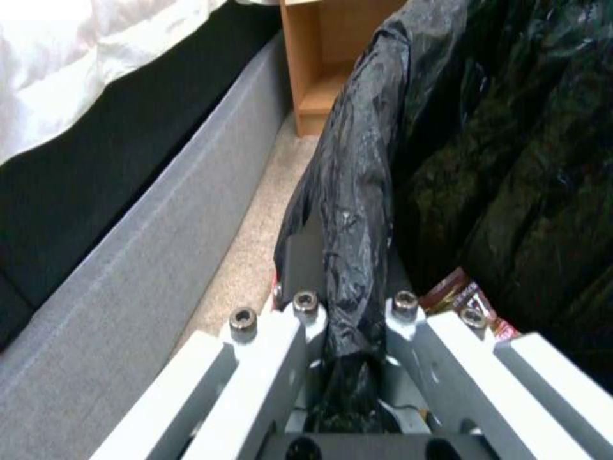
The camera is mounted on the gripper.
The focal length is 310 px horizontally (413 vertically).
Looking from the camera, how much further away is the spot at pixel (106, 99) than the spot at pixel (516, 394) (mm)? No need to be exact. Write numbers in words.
three hundred sixty-three millimetres
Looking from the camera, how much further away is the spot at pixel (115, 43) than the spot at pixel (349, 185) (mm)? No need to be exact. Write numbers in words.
two hundred ninety-two millimetres
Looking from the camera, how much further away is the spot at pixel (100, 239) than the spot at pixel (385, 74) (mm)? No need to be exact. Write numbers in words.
three hundred thirty-two millimetres
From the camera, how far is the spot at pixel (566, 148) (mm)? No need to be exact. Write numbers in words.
one hundred sixty-four millimetres
